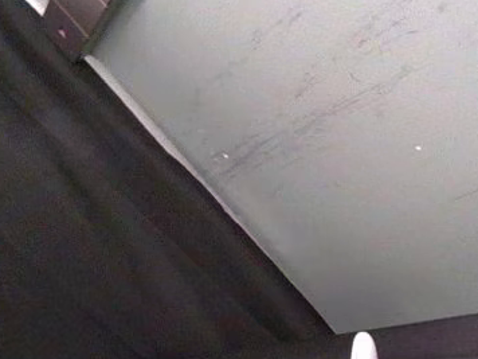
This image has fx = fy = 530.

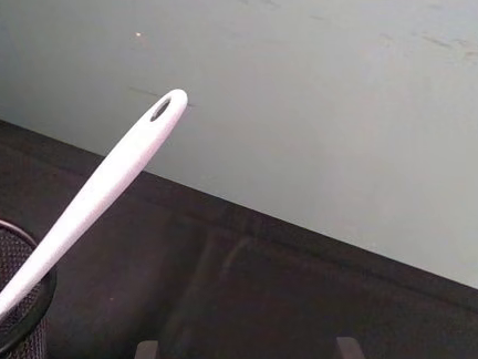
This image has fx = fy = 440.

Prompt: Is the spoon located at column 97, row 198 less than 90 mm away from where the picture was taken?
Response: No

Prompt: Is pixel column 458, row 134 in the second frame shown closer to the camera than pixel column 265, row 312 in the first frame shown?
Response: Yes

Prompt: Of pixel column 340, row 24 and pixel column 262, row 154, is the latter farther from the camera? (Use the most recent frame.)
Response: Yes

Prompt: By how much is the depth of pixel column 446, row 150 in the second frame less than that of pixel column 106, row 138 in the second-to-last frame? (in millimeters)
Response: 327

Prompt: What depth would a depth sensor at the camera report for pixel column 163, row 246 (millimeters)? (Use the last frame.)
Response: 344

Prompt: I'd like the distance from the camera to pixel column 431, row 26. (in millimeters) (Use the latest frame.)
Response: 572

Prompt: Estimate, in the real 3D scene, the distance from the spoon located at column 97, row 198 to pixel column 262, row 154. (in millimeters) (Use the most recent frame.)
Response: 578

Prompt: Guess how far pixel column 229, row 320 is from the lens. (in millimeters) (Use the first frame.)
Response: 1022

